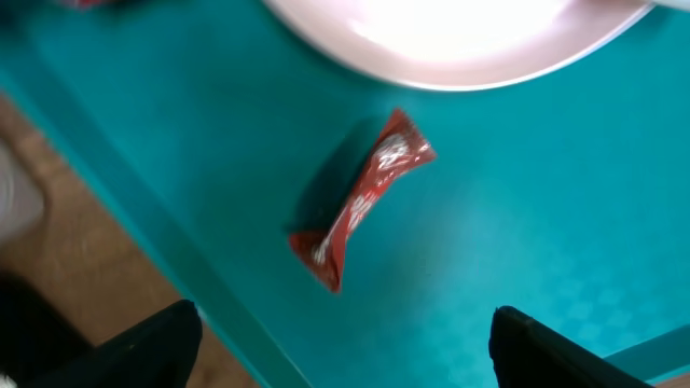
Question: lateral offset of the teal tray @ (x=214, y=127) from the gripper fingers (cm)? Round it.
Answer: Left: 6cm

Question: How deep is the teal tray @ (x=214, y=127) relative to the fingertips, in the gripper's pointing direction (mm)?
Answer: ~88mm

